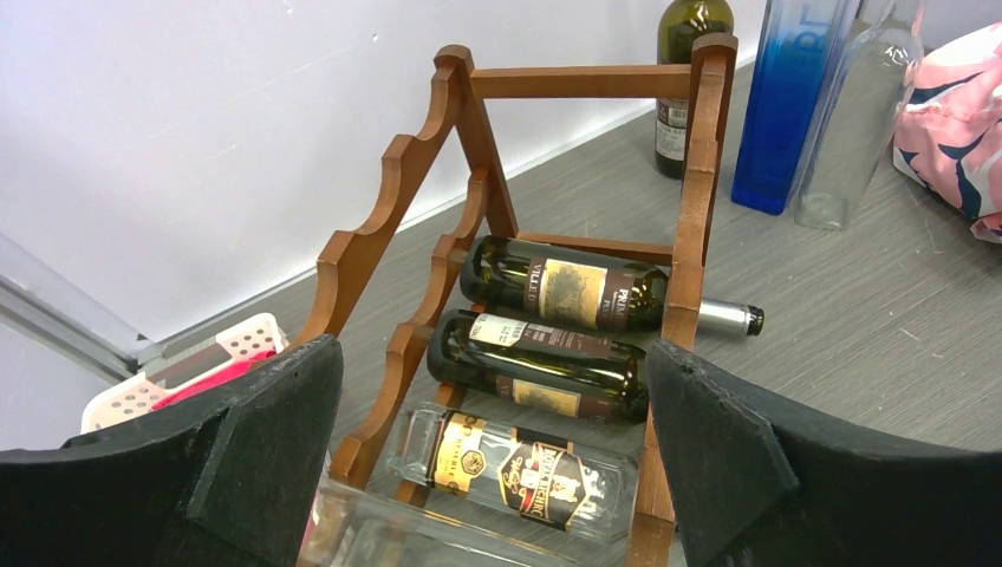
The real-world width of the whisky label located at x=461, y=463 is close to 1.5 in.
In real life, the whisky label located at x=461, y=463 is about 2.3 in long.
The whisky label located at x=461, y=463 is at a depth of 15.7 in.
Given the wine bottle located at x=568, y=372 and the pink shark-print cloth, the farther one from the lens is the pink shark-print cloth.
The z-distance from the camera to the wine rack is 14.3 in.
